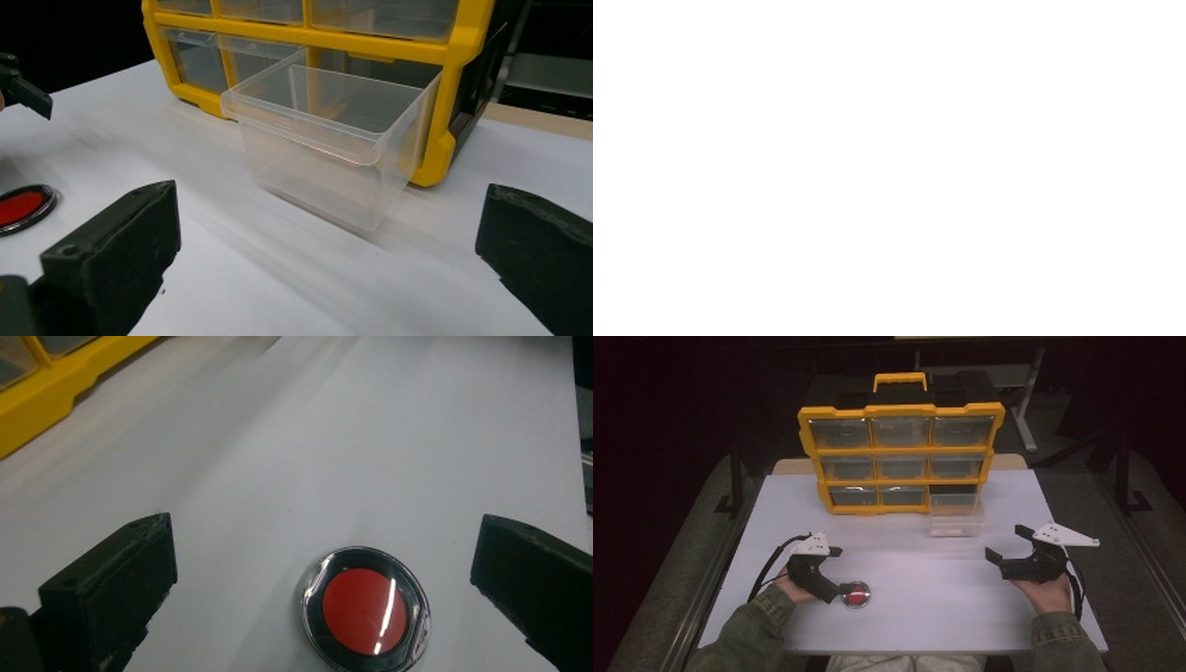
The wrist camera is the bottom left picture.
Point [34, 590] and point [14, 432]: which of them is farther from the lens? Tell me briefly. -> Point [14, 432].
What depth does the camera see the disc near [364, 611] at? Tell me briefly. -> The disc near [364, 611] sits about 14.4 centimetres away.
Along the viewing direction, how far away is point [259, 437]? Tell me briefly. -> That's 21.2 centimetres.
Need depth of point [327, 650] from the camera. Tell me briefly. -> Around 13.4 centimetres.
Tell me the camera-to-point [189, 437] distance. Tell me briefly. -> 20.7 centimetres, roughly.
